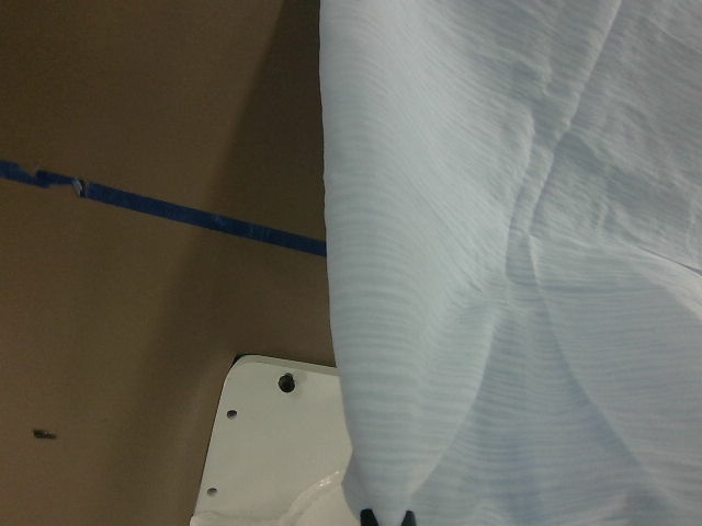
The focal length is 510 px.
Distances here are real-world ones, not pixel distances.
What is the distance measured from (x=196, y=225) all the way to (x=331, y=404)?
143mm

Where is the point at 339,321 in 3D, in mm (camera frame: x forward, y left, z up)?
(190, 4, -21)

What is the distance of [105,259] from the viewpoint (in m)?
0.298

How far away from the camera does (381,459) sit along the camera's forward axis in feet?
0.519

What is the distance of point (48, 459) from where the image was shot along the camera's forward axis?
1.031ft

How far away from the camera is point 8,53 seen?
0.270 m

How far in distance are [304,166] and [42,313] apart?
177mm

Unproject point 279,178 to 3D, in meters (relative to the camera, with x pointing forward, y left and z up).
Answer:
(0.306, 0.043, 0.053)

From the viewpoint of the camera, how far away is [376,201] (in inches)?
8.00

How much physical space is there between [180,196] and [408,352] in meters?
0.177

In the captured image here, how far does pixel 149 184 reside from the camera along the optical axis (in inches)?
11.65

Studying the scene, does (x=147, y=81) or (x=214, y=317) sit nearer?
(x=147, y=81)

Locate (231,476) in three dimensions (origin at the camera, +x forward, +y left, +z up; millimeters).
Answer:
(330, 77, -136)

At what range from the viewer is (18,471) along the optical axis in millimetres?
312

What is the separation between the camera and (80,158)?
0.939 ft

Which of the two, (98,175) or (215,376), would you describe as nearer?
(98,175)

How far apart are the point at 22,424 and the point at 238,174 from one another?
0.657 feet

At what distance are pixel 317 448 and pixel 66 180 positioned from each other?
8.82 inches

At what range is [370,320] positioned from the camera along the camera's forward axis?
0.187 metres

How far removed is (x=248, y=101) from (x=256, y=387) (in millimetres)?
175

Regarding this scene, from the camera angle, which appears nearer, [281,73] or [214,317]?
[281,73]
